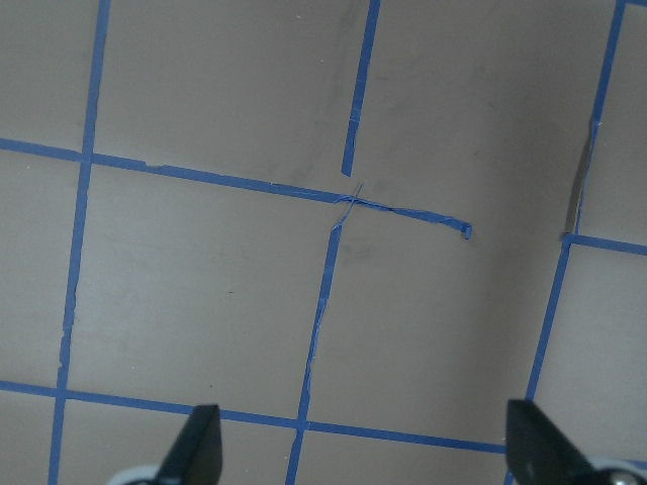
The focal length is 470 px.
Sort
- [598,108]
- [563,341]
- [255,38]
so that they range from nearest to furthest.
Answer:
1. [255,38]
2. [598,108]
3. [563,341]

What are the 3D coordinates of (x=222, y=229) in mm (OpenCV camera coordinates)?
(-99, -14, 457)

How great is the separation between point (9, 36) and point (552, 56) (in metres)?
0.506

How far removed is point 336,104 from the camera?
44.7 centimetres

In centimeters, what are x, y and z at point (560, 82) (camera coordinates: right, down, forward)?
(23.0, -15.8, 45.7)

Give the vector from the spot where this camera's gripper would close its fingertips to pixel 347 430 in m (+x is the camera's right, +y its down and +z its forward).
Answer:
(0.011, 0.140, 0.335)

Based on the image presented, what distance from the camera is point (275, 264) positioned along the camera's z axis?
1.527 ft

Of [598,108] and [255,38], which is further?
[598,108]

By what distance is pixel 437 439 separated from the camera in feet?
1.652

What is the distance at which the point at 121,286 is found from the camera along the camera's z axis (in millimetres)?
459

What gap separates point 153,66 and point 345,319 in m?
0.304

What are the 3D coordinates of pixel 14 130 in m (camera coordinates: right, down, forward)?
(-0.287, -0.105, 0.432)

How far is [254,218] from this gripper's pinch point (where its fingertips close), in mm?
319

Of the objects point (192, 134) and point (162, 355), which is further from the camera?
point (162, 355)

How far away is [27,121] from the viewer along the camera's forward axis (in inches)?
17.01

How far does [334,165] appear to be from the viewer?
1.493 feet

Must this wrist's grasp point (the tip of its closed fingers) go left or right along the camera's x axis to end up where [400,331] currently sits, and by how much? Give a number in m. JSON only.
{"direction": "right", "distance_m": 0.066}

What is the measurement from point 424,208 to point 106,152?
30.9 cm

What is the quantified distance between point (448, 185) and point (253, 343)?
0.251 m

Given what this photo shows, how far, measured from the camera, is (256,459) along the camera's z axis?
49.4 cm

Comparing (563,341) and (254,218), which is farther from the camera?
(563,341)

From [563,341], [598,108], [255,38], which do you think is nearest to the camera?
[255,38]

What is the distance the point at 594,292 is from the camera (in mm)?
491

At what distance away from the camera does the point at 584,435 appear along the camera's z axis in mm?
514

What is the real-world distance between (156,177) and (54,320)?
0.575ft

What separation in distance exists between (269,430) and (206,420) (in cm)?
38.6

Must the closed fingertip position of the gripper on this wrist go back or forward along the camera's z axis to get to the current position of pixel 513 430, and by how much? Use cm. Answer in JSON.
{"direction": "back", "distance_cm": 2.0}
